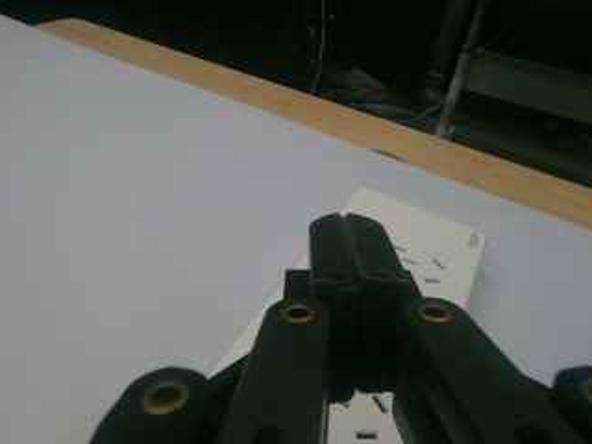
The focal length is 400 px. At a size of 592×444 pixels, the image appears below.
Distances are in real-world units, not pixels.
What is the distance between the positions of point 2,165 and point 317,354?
324 mm

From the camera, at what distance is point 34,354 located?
0.614 feet

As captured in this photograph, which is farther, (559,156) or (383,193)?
(559,156)

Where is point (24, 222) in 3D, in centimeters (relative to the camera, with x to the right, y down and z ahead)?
(-16.9, 0.1, 25.1)

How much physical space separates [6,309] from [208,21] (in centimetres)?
134.3

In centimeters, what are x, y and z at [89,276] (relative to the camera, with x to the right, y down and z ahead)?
(-11.4, 3.0, 22.3)

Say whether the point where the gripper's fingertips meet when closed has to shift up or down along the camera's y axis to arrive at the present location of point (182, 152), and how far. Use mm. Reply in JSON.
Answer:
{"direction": "up", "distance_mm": 62}

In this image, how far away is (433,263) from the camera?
0.707 feet

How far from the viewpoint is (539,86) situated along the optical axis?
1434 millimetres

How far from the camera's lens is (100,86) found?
1.332 feet

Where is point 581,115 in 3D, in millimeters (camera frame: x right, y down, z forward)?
(1028, -383, 1426)

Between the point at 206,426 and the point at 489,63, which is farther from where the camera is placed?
the point at 489,63

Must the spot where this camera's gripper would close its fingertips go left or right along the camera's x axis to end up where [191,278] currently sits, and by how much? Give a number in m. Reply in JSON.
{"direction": "left", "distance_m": 0.069}

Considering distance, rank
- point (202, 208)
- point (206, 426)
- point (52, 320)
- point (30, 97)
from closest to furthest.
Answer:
point (206, 426) → point (52, 320) → point (202, 208) → point (30, 97)

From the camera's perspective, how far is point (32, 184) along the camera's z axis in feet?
0.915

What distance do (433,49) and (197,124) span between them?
5.594 feet

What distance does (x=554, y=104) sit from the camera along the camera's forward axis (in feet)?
4.762

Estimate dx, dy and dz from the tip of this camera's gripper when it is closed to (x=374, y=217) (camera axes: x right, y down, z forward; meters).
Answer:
(0.038, -0.009, 0.130)

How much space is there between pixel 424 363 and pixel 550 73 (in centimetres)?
168.8

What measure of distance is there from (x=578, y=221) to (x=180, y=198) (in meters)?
0.311

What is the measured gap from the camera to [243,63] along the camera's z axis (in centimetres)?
154.9

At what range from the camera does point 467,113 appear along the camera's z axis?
1.990 m

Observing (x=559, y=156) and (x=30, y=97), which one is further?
(x=559, y=156)

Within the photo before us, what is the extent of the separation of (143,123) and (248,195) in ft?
0.456

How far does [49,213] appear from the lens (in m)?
0.258

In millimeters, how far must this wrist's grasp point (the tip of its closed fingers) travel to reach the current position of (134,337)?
133

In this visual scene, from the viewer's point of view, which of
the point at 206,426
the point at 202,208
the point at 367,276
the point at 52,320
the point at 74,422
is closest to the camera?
the point at 206,426
